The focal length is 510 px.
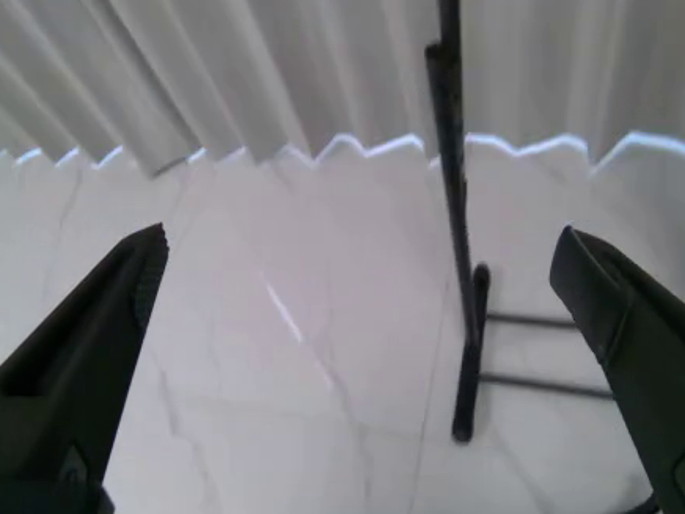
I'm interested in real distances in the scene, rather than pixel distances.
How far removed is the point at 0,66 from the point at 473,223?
60.95 inches

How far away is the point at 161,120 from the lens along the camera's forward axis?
1.538m

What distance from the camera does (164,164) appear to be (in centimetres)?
166.9

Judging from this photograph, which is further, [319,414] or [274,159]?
[274,159]

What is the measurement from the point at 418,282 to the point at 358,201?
310 millimetres

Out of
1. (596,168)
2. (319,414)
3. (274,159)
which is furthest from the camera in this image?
(274,159)

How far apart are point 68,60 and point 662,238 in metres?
1.562

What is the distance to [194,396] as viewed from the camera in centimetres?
118.1

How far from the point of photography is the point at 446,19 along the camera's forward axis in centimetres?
47.7

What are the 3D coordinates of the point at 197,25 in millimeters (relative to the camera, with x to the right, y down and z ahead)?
(-355, -565, 1225)

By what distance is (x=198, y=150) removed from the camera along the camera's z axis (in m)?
1.650

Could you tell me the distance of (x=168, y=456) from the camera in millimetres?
1112

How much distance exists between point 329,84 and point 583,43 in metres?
0.610

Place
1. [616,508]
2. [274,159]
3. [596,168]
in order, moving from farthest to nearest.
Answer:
[274,159]
[596,168]
[616,508]

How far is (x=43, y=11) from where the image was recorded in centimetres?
126.5

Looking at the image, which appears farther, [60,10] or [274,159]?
[274,159]

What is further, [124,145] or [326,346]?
[124,145]

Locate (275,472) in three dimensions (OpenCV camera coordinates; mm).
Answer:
(-137, 443, 1041)

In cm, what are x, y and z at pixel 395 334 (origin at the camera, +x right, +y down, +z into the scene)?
(11.8, 17.5, 116.0)

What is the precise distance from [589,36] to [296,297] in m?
0.881

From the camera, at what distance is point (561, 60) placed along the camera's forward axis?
3.861ft

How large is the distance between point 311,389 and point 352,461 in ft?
0.592

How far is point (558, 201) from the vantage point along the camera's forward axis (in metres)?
1.266
